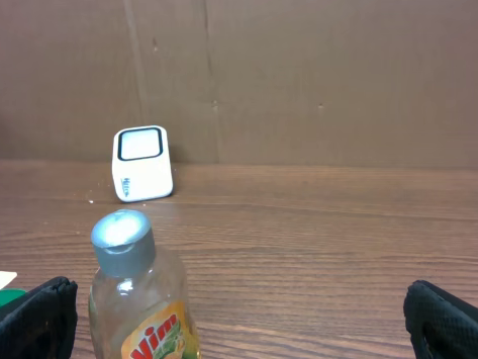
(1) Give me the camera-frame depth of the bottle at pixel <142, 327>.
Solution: around 7.2 in
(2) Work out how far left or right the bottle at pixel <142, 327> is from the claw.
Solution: left by 2.3 in
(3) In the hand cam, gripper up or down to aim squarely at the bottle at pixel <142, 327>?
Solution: down
